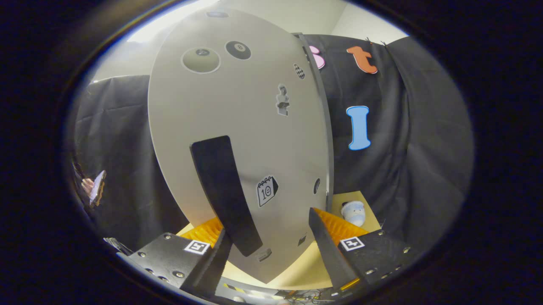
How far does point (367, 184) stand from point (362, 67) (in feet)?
3.424

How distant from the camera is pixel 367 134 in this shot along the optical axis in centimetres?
79.8

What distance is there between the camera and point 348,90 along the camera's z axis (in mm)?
705

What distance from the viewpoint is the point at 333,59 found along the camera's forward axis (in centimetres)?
62.7

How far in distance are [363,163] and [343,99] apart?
0.545 meters

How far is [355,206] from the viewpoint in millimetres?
647

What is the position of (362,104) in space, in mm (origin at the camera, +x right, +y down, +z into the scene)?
(586, -406, 724)

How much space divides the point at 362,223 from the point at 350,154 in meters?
0.556

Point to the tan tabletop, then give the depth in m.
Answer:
(368,220), 0.574 m

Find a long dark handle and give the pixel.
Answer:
(222, 190)

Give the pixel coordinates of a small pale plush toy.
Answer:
(354, 212)

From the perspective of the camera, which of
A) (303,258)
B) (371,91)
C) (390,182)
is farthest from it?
(390,182)

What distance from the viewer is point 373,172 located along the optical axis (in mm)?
891

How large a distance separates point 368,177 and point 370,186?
0.404 feet

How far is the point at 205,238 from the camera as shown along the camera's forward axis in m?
0.082

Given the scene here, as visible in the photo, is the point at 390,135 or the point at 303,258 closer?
the point at 303,258

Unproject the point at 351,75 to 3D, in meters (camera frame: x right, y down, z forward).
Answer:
(0.504, -0.628, 0.653)

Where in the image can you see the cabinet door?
[237,140]

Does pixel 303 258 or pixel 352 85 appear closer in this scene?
pixel 303 258

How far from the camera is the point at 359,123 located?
78.4 centimetres

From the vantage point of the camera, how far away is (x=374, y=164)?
0.868m
